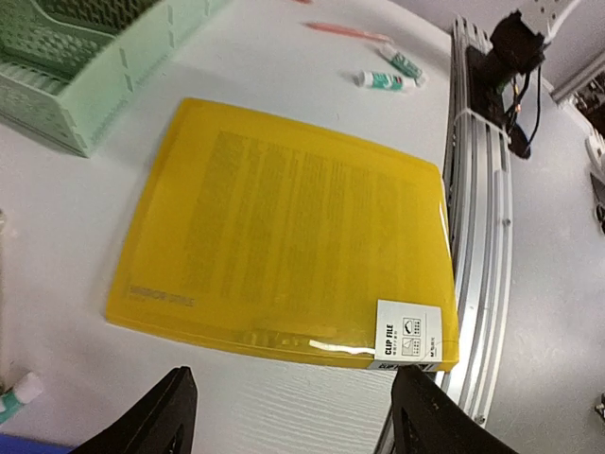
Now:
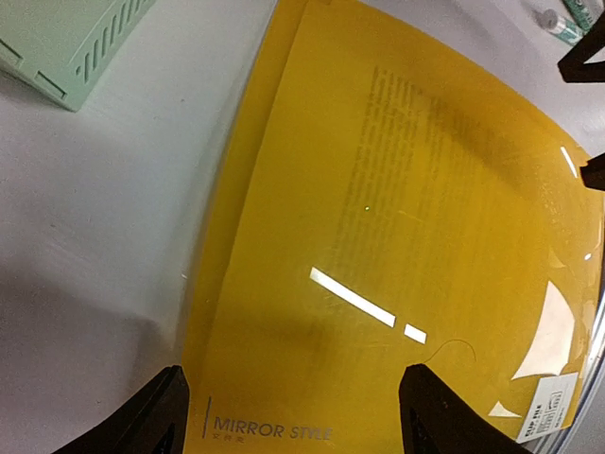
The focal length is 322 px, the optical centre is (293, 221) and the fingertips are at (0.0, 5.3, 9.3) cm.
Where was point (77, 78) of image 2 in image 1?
[91, 142]
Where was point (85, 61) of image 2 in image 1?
[95, 135]
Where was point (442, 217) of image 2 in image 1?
[260, 194]
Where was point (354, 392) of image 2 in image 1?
[211, 286]
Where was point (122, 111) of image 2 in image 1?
[109, 158]
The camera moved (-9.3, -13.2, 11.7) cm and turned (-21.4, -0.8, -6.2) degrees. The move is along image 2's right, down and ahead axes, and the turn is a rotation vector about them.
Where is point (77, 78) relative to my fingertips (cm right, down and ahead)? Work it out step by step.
Match in image 1: (91, 142)
Lens distortion: too large to triangulate
Depth: about 9.8 cm
Right of the camera: about -8.5 cm
Down from the camera: about -5.6 cm
Offset = (right, down, depth) - fingertips = (-8.5, -5.6, 9.8) - (0.0, 5.3, 9.3) = (-8.5, -10.9, 0.5) cm
If I closed now, would that point be between the fingertips? no
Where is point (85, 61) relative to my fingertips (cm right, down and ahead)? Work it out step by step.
Match in image 1: (95, 135)
Lens distortion: too large to triangulate
Depth: about 9.8 cm
Right of the camera: about -8.3 cm
Down from the camera: about -6.4 cm
Offset = (right, down, depth) - fingertips = (-8.3, -6.4, 9.8) - (0.0, 5.3, 9.3) = (-8.3, -11.7, 0.5) cm
If I closed now, would that point be between the fingertips? no
